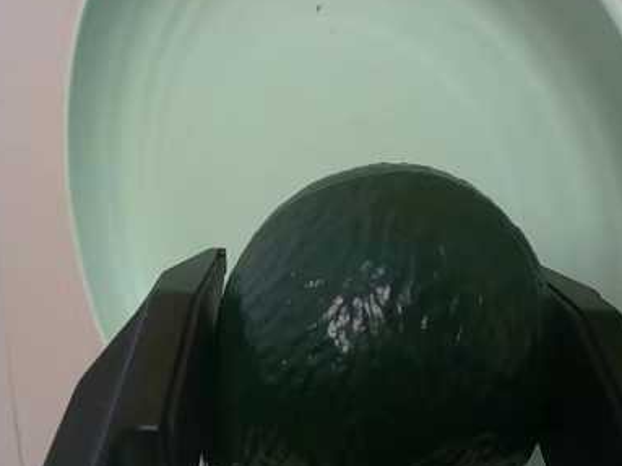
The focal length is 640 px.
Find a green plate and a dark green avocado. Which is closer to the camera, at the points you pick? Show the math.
Green plate: pixel (304, 15), depth ≈ 15.6 cm
Dark green avocado: pixel (384, 310), depth ≈ 8.7 cm
Compare the depths: 8.7 < 15.6
Answer: dark green avocado
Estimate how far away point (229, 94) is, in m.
0.182
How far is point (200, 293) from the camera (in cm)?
10.2
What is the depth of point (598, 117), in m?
0.116
